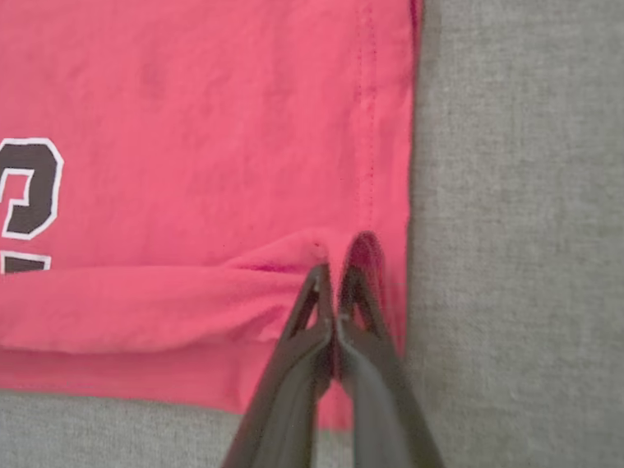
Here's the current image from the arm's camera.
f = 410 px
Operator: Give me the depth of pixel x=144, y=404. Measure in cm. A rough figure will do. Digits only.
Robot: 15
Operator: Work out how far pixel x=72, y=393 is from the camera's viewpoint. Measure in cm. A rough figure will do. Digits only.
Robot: 16
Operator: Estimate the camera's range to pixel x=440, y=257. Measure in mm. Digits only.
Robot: 125
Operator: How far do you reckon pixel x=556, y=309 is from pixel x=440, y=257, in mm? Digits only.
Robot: 36
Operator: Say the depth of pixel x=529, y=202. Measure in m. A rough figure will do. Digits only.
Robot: 0.12
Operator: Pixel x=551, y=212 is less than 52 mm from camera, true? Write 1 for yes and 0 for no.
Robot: 0
